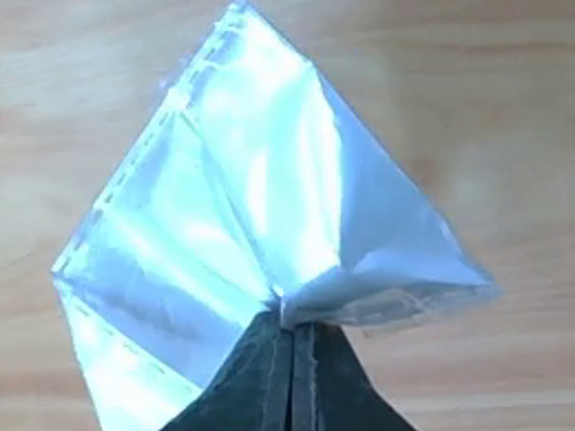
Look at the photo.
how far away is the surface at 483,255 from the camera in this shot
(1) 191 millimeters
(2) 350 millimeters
(1)
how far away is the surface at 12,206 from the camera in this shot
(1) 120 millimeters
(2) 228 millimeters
(2)
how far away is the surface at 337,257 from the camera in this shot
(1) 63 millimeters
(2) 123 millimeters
(2)
